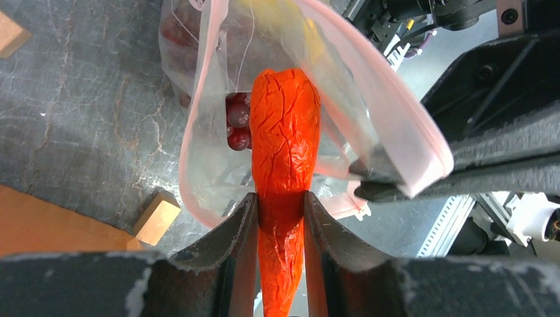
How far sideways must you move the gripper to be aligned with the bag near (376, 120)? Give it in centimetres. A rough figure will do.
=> 3 cm right
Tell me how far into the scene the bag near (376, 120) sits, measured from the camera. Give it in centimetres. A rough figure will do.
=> approx. 9 cm
